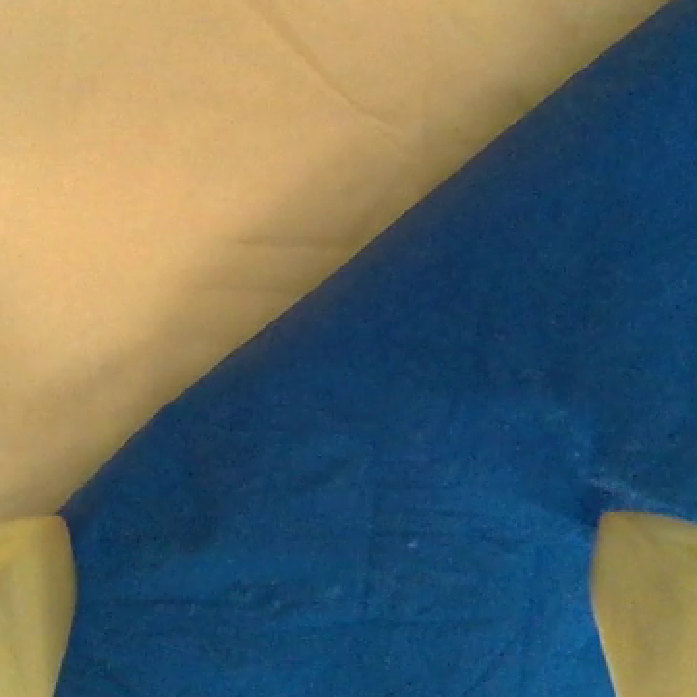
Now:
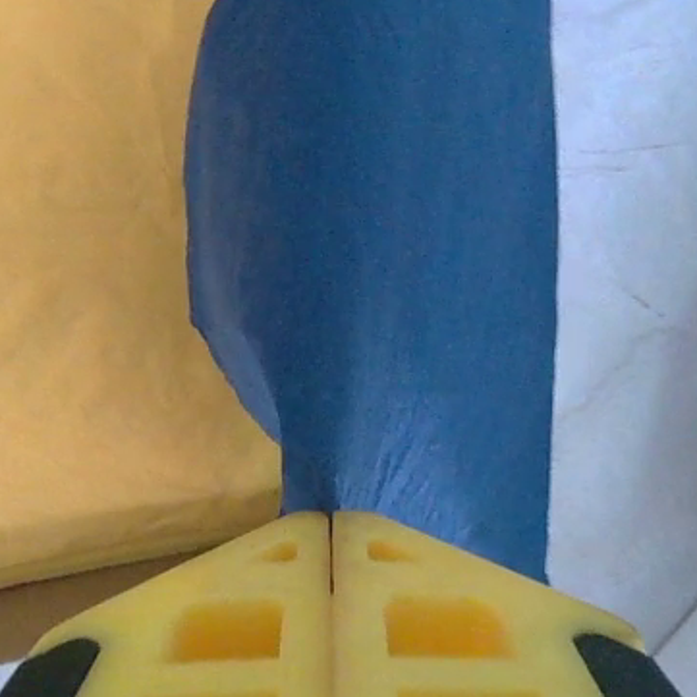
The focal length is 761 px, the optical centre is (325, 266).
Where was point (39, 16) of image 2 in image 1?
out of view
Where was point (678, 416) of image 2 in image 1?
out of view
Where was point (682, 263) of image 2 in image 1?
out of view
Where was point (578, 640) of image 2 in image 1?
on the gripper
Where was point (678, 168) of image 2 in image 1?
out of view
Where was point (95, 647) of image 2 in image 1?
on the gripper
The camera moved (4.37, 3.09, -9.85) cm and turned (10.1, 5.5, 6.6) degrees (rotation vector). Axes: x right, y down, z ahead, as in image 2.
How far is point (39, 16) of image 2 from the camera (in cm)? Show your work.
Match in image 1: out of view, so can't triangulate
Estimated depth ≈ 18.2 cm
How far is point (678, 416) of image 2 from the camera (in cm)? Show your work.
Match in image 1: out of view, so can't triangulate
Estimated depth ≈ 30.3 cm
